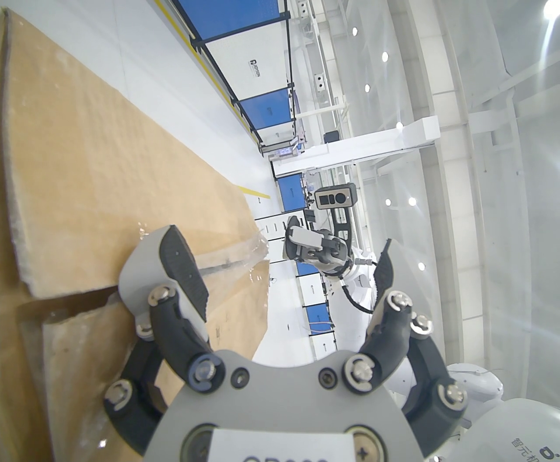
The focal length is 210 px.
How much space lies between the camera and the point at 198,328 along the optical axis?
0.08 m

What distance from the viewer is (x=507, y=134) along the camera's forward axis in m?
3.59

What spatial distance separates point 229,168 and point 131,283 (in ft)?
9.69

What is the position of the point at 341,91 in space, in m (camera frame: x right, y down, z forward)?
(1.748, -4.280, 6.234)

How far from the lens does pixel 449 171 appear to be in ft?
15.36

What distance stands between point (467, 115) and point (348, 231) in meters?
6.27

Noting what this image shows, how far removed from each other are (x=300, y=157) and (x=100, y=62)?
5023mm

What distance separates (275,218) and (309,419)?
10.165ft

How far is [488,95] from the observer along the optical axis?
380.5 centimetres

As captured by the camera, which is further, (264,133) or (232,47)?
(264,133)

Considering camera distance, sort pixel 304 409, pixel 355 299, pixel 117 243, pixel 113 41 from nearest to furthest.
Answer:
pixel 304 409 → pixel 117 243 → pixel 355 299 → pixel 113 41

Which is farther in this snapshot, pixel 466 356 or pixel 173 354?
pixel 466 356

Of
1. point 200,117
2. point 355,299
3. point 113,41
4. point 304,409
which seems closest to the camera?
point 304,409

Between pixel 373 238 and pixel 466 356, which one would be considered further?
pixel 373 238

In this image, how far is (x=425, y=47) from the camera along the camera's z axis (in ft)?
14.10

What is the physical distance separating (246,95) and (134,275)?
397.0 cm

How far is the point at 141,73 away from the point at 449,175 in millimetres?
5872

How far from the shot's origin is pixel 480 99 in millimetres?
4049

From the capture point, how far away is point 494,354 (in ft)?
15.08

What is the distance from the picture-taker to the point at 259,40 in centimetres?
235.7

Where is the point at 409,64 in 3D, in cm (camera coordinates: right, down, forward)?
(301.8, -402.6, 475.8)

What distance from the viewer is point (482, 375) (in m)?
0.44

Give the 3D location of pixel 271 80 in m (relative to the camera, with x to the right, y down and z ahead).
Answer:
(-0.192, -2.288, 3.097)
